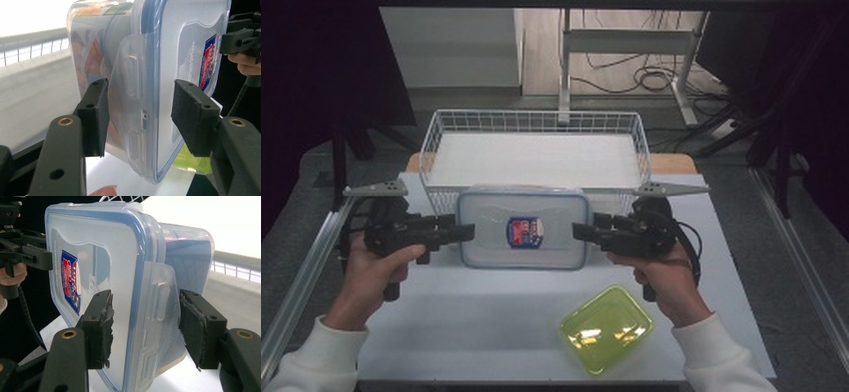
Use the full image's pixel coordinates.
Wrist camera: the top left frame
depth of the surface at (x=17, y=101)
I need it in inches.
12.1in
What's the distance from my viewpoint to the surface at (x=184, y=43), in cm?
14.3cm
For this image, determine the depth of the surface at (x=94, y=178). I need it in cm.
29.5cm
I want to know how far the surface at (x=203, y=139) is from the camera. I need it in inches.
3.4in
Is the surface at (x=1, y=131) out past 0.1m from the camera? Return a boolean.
True
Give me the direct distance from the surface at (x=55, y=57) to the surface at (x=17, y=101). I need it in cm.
15.1cm
